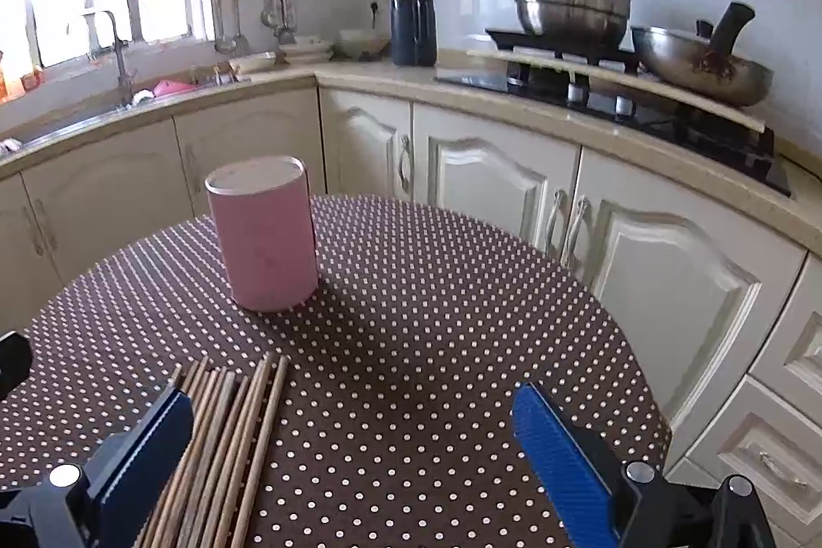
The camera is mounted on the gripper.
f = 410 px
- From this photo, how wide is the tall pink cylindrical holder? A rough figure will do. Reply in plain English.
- The real width of the tall pink cylindrical holder is roughly 8 cm.
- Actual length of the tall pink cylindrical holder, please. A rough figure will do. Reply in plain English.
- The physical length of the tall pink cylindrical holder comes to roughly 14 cm.
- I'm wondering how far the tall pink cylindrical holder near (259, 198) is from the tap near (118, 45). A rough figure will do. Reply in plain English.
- As the crow flies, the tap near (118, 45) to the tall pink cylindrical holder near (259, 198) is 129 cm.
